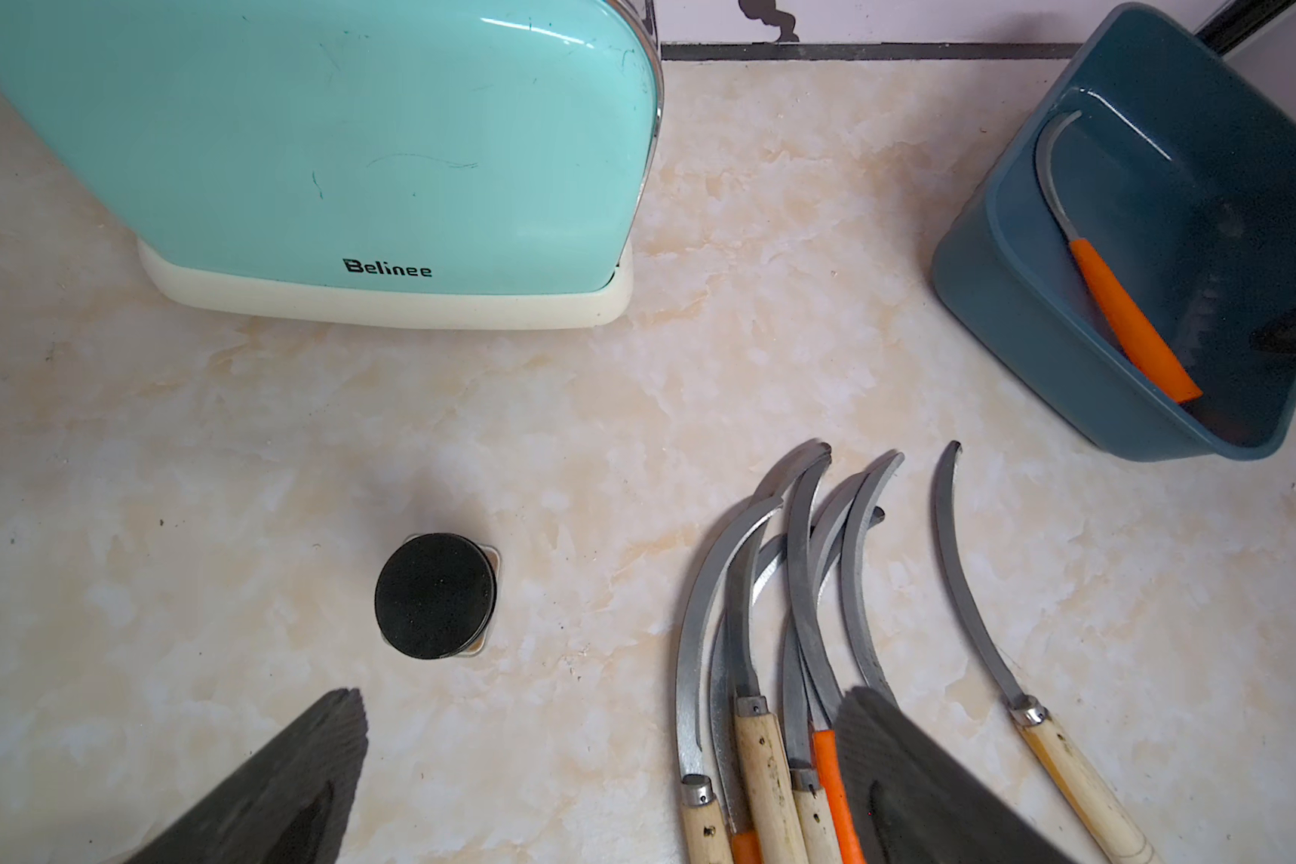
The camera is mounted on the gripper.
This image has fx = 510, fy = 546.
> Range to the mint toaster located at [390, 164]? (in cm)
Approximately 20.0 cm.
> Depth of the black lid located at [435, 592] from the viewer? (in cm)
18.3 cm.
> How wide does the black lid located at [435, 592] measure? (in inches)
I'd put it at 1.7 in.
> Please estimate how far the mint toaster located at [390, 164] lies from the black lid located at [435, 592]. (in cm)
About 15.6 cm apart.
